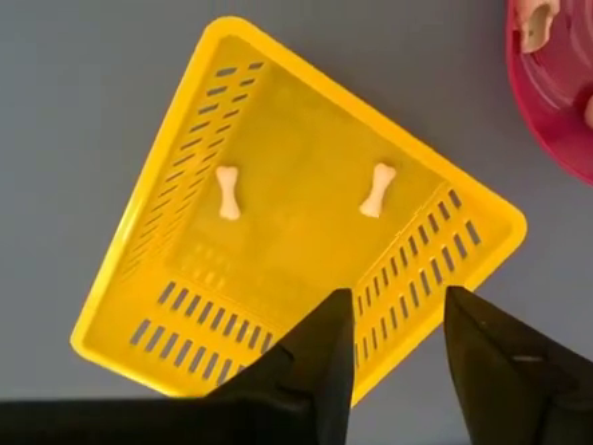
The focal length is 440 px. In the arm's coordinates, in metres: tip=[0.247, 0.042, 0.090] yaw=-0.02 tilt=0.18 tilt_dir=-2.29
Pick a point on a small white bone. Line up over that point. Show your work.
Small white bone: pixel (386, 173)
Spot straight below the gripper: (409, 180)
Offset right in the image ≈ -0.010 m
Offset up in the image ≈ 0.005 m
Image right, in the arm's axes = (cos(yaw), sin(yaw)) = (cos(-0.02), sin(-0.02)) = (1.000, -0.020)
Image up, in the arm's axes = (-sin(yaw), cos(yaw)) = (0.020, 1.000)
Move = offset right · image right + offset up · image up = -0.010 · (1.000, -0.020) + 0.005 · (0.020, 1.000) = (-0.010, 0.005) m
Target = tip + move = (0.247, 0.042) + (-0.010, 0.005) = (0.237, 0.047) m
Length of the move = √((-0.010)² + 0.005²) = 0.011 m
Lined up already (within 0.02 m)? 0.011 < 0.02, so yes
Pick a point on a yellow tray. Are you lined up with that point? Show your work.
Yellow tray: pixel (210, 282)
Spot straight below the gripper: (409, 180)
Offset right in the image ≈ -0.098 m
Offset up in the image ≈ -0.057 m
Image right, in the arm's axes = (cos(yaw), sin(yaw)) = (cos(-0.02), sin(-0.02)) = (1.000, -0.020)
Image up, in the arm's axes = (-sin(yaw), cos(yaw)) = (0.020, 1.000)
Move = offset right · image right + offset up · image up = -0.098 · (1.000, -0.020) + (-0.057) · (0.020, 1.000) = (-0.099, -0.055) m
Target = tip + move = (0.247, 0.042) + (-0.099, -0.055) = (0.148, -0.013) m
Length of the move = √((-0.099)² + (-0.055)²) = 0.113 m
Lined up (within 0.02 m)? 0.113 ≥ 0.02, so no
